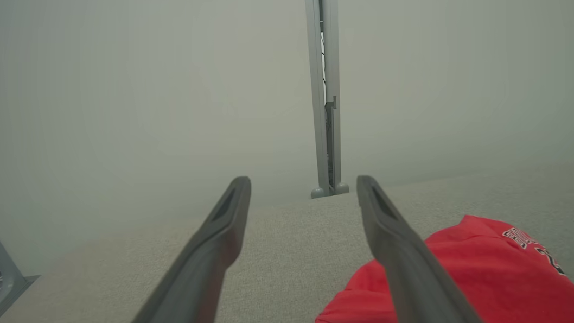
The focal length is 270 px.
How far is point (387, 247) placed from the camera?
0.07 metres

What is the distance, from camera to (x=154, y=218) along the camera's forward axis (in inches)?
31.04

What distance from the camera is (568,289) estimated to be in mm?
181

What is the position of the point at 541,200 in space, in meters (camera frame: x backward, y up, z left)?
(-0.381, -0.061, -0.404)

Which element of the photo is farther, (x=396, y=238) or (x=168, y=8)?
(x=168, y=8)

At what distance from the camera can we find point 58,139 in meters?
0.69

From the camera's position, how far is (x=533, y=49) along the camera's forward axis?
66.2 centimetres

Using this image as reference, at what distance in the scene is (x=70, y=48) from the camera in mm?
617

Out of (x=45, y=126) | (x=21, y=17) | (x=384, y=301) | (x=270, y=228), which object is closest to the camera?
(x=384, y=301)

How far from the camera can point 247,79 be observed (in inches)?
26.12

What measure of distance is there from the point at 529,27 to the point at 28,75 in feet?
4.09

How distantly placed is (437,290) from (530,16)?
93.2 centimetres

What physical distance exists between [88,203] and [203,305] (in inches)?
34.63

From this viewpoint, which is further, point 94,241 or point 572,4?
point 572,4

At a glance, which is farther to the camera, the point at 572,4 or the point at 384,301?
the point at 572,4

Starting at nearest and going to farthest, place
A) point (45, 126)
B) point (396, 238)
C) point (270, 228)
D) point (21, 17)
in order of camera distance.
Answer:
point (396, 238) → point (270, 228) → point (21, 17) → point (45, 126)

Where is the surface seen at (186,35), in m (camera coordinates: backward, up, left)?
(-0.622, 0.287, 0.227)

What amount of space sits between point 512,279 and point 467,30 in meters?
0.68

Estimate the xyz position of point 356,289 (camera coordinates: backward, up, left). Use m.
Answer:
(-0.249, -0.123, -0.067)

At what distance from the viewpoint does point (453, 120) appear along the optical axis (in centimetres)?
73.2

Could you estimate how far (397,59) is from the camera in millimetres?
669

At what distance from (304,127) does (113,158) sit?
1.646 ft

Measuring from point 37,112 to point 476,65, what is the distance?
1121mm
